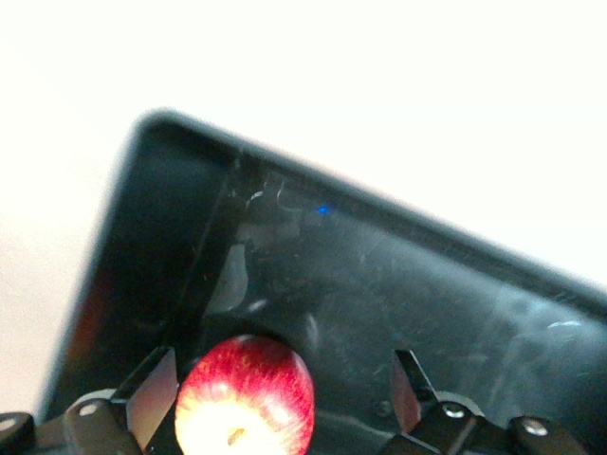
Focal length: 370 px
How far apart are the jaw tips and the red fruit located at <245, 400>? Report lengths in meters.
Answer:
approx. 0.028 m
